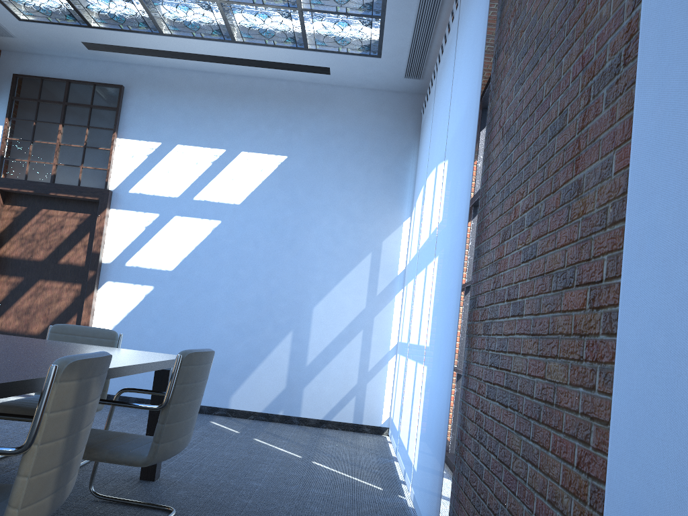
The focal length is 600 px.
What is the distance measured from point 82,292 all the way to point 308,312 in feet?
8.74

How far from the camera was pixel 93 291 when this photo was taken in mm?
6827

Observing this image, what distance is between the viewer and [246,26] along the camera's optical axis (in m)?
5.95

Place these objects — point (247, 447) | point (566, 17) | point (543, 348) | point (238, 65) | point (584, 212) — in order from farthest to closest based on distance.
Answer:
1. point (238, 65)
2. point (247, 447)
3. point (566, 17)
4. point (543, 348)
5. point (584, 212)

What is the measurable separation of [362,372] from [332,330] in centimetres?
59

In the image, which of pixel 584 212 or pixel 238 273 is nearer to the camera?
pixel 584 212

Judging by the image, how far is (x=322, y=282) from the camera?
22.6ft

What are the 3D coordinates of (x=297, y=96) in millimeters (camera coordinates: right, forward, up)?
(-548, 7083, 2205)

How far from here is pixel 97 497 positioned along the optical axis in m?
3.35

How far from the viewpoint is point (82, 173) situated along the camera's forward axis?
275 inches

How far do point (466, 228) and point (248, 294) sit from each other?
4.24 m

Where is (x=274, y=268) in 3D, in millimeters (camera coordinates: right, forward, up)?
(-806, 6904, 155)

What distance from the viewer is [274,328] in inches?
269

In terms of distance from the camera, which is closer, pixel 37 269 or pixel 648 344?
pixel 648 344

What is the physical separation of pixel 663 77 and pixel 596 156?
501 mm

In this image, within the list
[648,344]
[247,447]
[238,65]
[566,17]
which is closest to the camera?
[648,344]

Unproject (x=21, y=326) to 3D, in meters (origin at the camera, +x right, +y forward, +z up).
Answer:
(-3.77, 6.95, -0.52)

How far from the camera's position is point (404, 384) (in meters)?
5.39

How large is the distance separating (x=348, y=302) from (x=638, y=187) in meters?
5.76

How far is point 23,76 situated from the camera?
710 cm

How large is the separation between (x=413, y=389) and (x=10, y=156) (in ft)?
18.3

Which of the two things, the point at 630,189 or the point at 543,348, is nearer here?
the point at 630,189

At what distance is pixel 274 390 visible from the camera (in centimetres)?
678
